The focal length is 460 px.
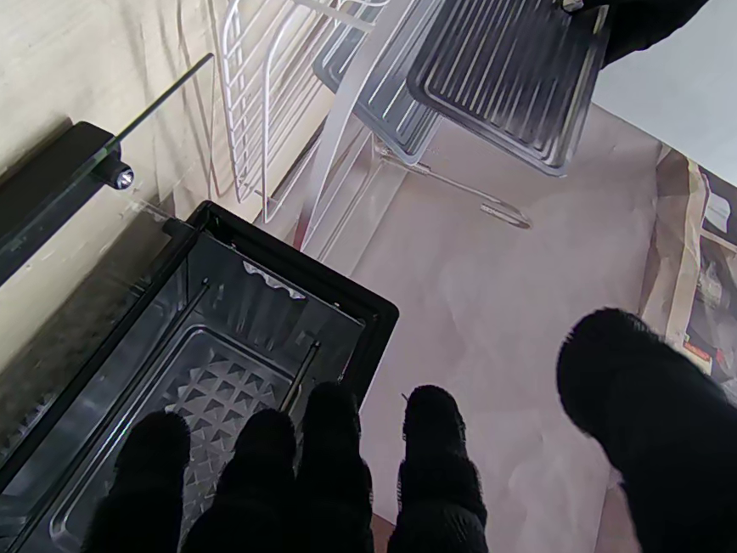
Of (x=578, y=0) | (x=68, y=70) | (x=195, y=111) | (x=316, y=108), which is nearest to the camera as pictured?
(x=68, y=70)

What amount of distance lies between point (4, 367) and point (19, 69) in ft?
0.55

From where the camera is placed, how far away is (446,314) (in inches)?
27.82

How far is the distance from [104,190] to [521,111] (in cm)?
30.7

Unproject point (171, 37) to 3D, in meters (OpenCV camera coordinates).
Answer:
(-0.098, -0.119, 0.224)

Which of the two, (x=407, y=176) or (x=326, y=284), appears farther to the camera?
(x=407, y=176)

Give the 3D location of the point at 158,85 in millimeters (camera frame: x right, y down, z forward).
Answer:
(-110, -100, 235)

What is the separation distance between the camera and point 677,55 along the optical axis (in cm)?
84.3

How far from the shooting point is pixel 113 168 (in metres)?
0.19

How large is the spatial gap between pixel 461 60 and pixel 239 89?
0.17 metres

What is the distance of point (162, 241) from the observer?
1.131 ft

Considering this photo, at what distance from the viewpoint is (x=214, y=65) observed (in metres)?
0.28

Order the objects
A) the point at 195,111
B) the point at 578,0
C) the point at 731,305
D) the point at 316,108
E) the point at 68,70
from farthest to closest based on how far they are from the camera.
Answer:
the point at 731,305
the point at 316,108
the point at 578,0
the point at 195,111
the point at 68,70

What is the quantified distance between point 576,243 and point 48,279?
762 mm

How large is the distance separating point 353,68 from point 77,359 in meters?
0.27

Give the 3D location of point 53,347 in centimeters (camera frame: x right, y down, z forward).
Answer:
(-19.3, 4.3, 27.5)

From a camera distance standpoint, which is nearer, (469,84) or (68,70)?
(68,70)

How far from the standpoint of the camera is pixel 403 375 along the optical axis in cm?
65.6

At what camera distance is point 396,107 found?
489mm

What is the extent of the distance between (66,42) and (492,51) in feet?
1.03

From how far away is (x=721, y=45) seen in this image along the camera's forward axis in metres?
0.81

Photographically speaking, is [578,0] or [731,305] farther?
[731,305]

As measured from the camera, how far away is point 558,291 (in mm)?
746
